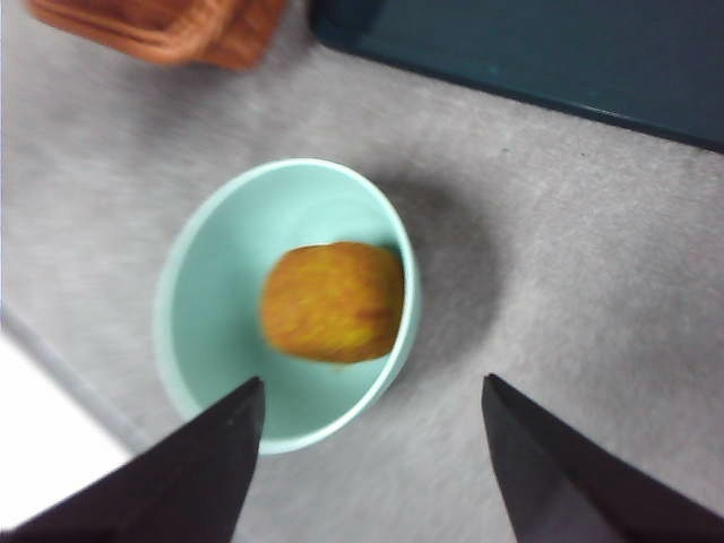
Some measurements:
Input: What is the distance between the camera and point (289, 132)? Report lengths in centimetres. No need to be exact.
Output: 30 cm
Input: Judging by depth only, is point (657, 307) nearer to the viewer than point (551, 114)? Yes or no?
Output: Yes
Input: distance from point (646, 404) to point (372, 451)? Report lengths in centimetres. No need to be exact.
Output: 12 cm
Input: Determine whether point (372, 451) is positioned at a distance of less than 9.8 cm from the camera. Yes or no?
Output: No
Input: Point (698, 118) from point (289, 132), distance? Report lengths in centimetres. No need to be exact.
Output: 20 cm
